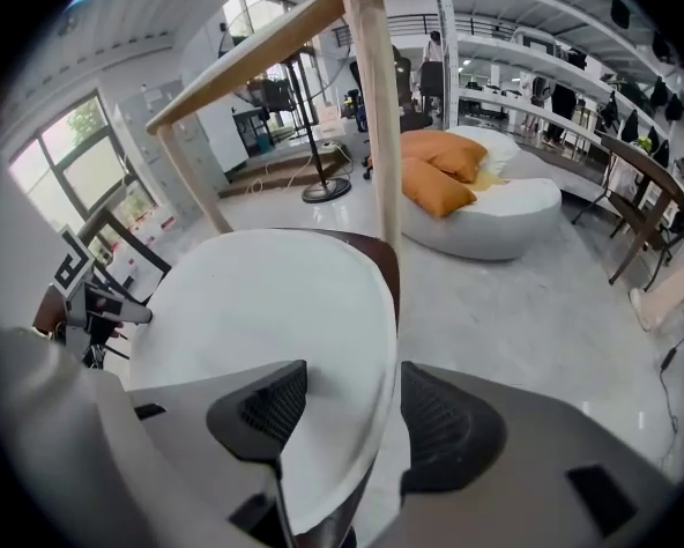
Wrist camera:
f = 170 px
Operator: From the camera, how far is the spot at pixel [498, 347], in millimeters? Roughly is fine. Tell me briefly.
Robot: Roughly 418 millimetres.
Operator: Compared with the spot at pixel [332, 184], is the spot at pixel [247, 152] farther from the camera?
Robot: yes
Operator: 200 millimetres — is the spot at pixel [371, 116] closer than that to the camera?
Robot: yes
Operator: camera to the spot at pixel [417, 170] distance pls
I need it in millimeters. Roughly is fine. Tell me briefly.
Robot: Somewhere near 600 millimetres.
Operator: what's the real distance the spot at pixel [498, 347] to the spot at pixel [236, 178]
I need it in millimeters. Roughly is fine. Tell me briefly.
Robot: Close to 3328 millimetres.
